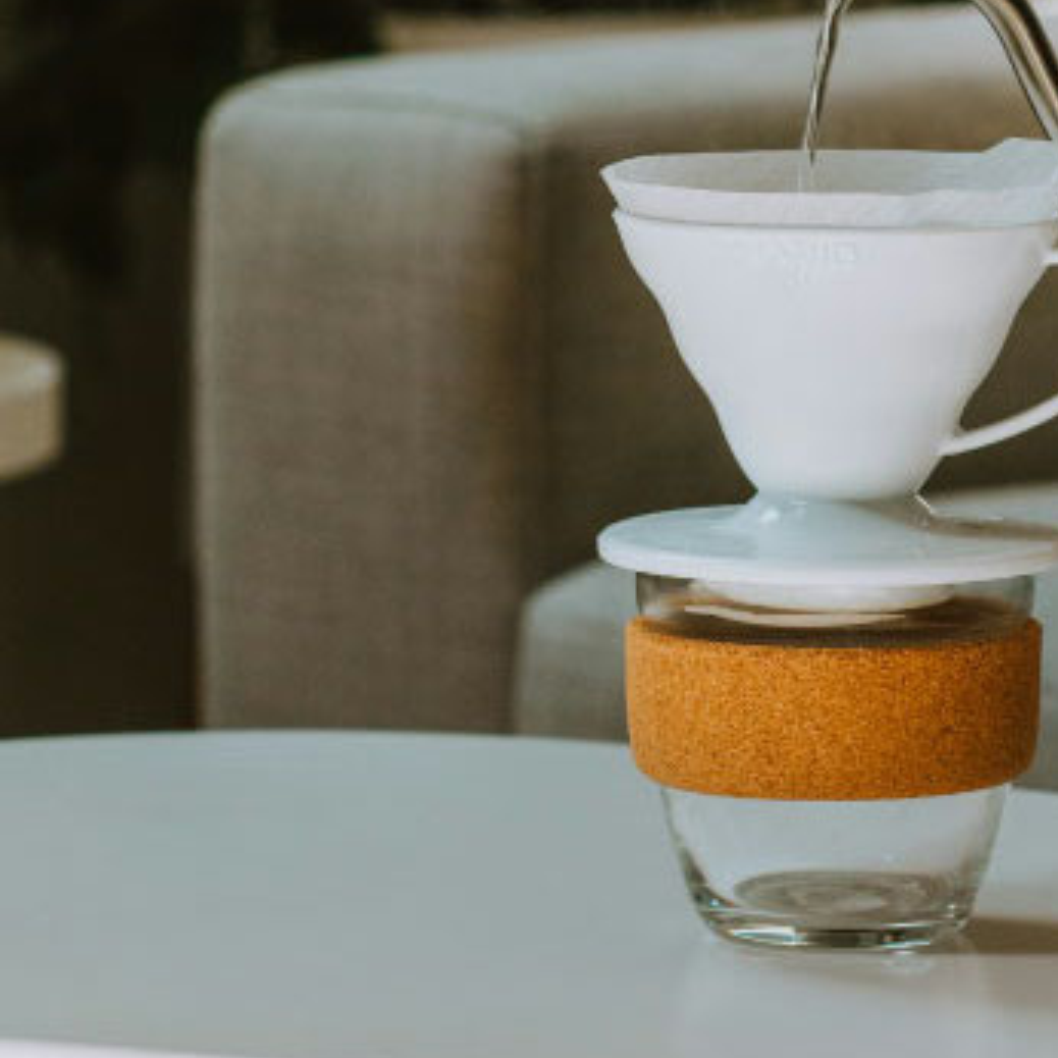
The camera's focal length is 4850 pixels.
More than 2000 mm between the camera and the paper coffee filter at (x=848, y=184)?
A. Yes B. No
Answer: B. No
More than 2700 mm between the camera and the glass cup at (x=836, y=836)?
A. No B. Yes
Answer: A. No
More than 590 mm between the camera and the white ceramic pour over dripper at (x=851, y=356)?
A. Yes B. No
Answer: A. Yes
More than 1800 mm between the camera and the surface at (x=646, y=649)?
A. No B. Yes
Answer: A. No
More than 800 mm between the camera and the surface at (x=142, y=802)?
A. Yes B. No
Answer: A. Yes
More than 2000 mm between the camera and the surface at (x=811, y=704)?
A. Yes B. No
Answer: B. No
